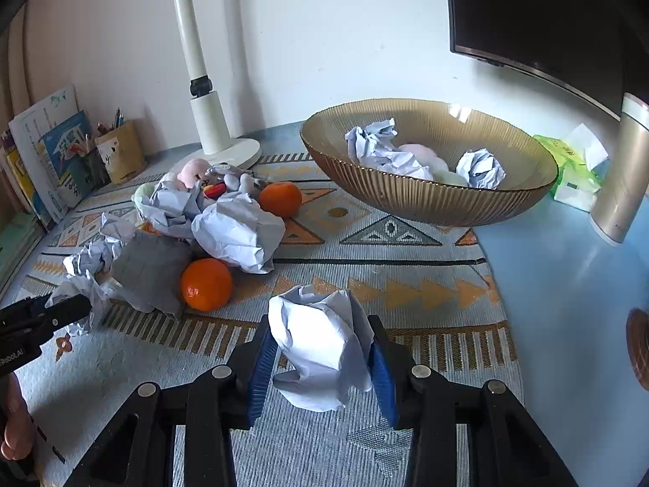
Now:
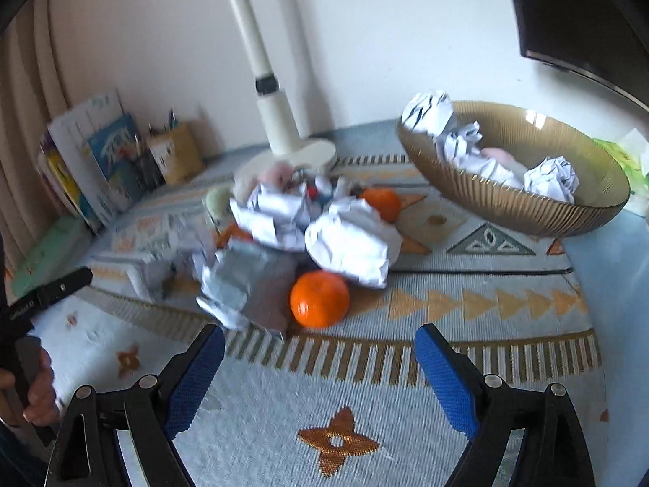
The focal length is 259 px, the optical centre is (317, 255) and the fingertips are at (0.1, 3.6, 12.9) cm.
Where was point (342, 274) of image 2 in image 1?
[226, 260]
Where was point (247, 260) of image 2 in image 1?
[144, 249]
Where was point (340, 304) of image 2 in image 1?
[223, 289]
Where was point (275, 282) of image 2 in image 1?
[167, 269]
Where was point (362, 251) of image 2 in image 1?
[238, 239]
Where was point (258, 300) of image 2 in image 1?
[151, 285]
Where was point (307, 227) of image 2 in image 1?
[193, 218]
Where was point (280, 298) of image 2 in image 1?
[174, 283]
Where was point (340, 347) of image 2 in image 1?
[223, 329]
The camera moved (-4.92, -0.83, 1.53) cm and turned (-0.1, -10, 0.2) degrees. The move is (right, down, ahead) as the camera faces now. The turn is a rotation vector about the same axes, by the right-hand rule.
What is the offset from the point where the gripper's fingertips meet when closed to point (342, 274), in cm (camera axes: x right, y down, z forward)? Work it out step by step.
Match in image 1: (226, 260)
Lens distortion: small
Without the rotation = (226, 260) rotated by (0.1, 10, -0.2) degrees = (274, 260)
Disparity in x = 274 - 342 = -68 px
Pixels from centre = 274 - 317 = -43 px
Depth = (focal length * move right - pixels from centre * move ahead) / disparity = (259 * (-4.92) - (-43) * 1.53) / (-68) = (-1274.28 - (-65.79)) / (-68) = -1208.49 / (-68) = 17.8 cm
Right of the camera = (x - centre x) * depth / focal length = (342 - 317) * 17.8 / 259 = 1.7 cm
Down from the camera = (y - centre y) * depth / focal length = (274 - 255) * 17.8 / 259 = 1.3 cm
From the fingertips = (right, down, depth) - fingertips = (1.7, 1.3, 17.8) - (0.1, 3.6, 12.9) = (1.6, -2.3, 4.9) cm
Between the fingers? no
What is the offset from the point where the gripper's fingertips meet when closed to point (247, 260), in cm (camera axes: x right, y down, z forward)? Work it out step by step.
Match in image 1: (144, 249)
Lens distortion: too large to triangulate
Estimated depth ≈ 15.8 cm
Right of the camera = (x - centre x) * depth / focal length = (247 - 317) * 15.8 / 259 = -4.3 cm
Down from the camera = (y - centre y) * depth / focal length = (260 - 255) * 15.8 / 259 = 0.3 cm
From the fingertips = (right, down, depth) - fingertips = (-4.3, 0.3, 15.8) - (0.1, 3.6, 12.9) = (-4.4, -3.3, 2.9) cm
Between the fingers? no
